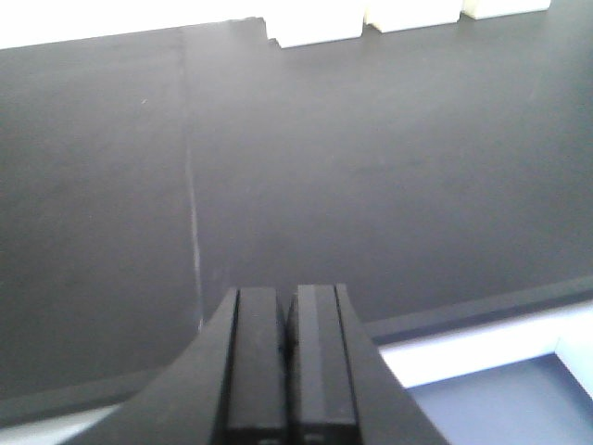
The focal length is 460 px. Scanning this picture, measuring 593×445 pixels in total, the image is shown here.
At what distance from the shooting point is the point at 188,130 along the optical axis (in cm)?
50.6

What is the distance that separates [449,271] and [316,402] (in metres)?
0.26

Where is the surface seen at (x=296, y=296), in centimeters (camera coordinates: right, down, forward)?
(0.2, 2.4, 11.4)

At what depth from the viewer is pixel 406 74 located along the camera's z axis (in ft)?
1.93

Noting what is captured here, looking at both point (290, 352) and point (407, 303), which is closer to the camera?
point (290, 352)

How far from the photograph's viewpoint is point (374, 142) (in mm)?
456

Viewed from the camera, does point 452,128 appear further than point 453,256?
Yes

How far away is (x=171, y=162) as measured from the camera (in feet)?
1.48

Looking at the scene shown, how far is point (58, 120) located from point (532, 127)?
526mm

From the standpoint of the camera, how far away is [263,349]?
94 mm

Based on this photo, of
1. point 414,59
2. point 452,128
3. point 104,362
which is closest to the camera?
point 104,362

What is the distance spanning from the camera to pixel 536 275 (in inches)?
12.05

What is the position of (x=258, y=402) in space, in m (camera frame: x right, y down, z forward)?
(-0.005, 0.035, 0.081)

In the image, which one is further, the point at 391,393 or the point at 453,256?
the point at 453,256

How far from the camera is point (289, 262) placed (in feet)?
1.08

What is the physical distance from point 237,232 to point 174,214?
6.1 centimetres

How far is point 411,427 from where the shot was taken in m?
0.07

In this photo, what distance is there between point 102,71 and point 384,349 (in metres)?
0.59

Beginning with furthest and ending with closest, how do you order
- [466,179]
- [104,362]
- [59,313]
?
1. [466,179]
2. [59,313]
3. [104,362]

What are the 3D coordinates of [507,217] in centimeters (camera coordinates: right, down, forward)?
(16.9, 1.2, 35.3)

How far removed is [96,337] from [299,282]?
0.14 meters

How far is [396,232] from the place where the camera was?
348mm

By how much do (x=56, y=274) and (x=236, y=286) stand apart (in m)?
0.14
